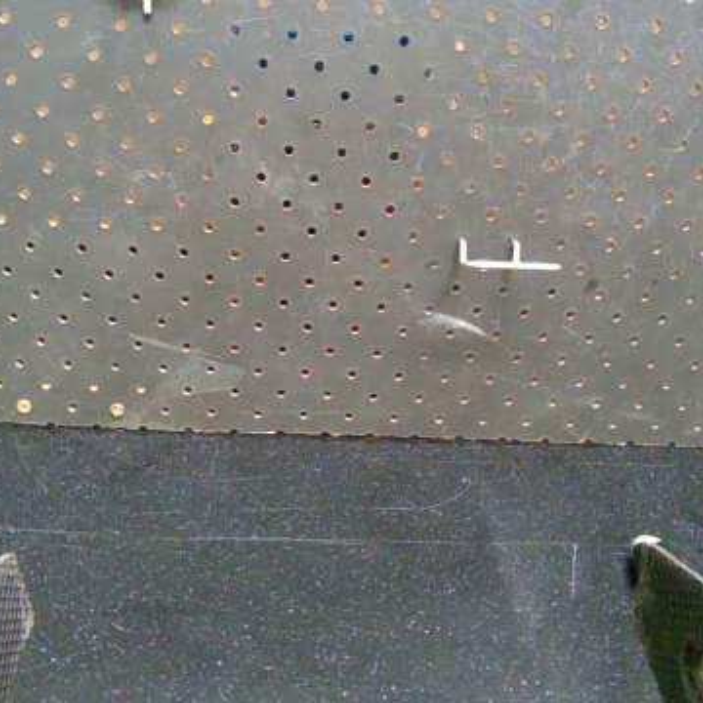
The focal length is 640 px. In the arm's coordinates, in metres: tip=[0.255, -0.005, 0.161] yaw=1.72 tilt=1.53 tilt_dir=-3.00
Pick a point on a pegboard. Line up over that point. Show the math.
Pegboard: pixel (81, 213)
Spot straight below the gripper: below the image
Error right in the image ≈ -0.133 m
Error up in the image ≈ 0.235 m
Image right, in the arm's axes = (cos(yaw), sin(yaw)) = (cos(1.72), sin(1.72)) = (-0.149, 0.989)
Image up, in the arm's axes = (-sin(yaw), cos(yaw)) = (-0.989, -0.149)
Move = error right * image right + error up * image up = -0.133 * (-0.149, 0.989) + 0.235 * (-0.989, -0.149) = (-0.213, -0.167) m
Goal = tip + move = (0.255, -0.005) + (-0.213, -0.167) = (0.042, -0.172) m
Distance to move = sqrt((-0.213)^2 + (-0.167)^2) = 0.271 m
Already lined up (within 0.02 m)? 0.271 >= 0.02, so no
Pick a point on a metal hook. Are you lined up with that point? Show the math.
Metal hook: pixel (483, 264)
Spot straight below the gripper: below the image
Error right in the image ≈ 0.072 m
Error up in the image ≈ 0.242 m
Image right, in the arm's axes = (cos(yaw), sin(yaw)) = (cos(1.72), sin(1.72)) = (-0.149, 0.989)
Image up, in the arm's axes = (-sin(yaw), cos(yaw)) = (-0.989, -0.149)
Move = error right * image right + error up * image up = 0.072 * (-0.149, 0.989) + 0.242 * (-0.989, -0.149) = (-0.250, 0.035) m
Goal = tip + move = (0.255, -0.005) + (-0.250, 0.035) = (0.005, 0.030) m
Distance to move = sqrt((-0.250)^2 + 0.035^2) = 0.252 m
Lined up (within 0.02 m)? 0.252 >= 0.02, so no
